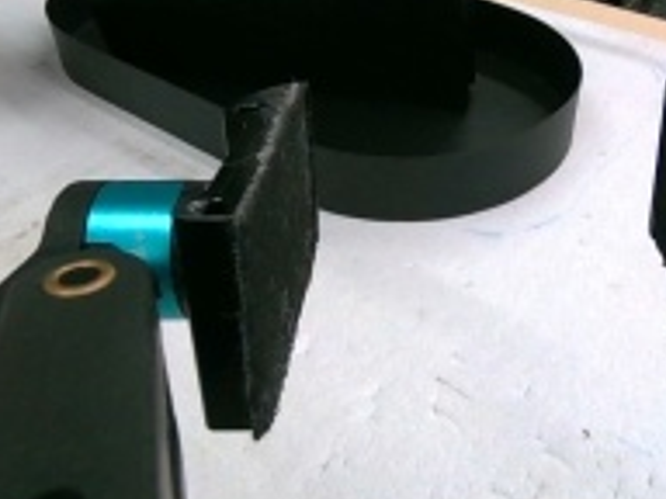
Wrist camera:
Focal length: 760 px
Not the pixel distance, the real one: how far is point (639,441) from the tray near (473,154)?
11.4cm
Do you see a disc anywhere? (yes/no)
No
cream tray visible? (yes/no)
No
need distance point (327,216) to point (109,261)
21.7cm
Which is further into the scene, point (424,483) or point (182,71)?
Point (182,71)
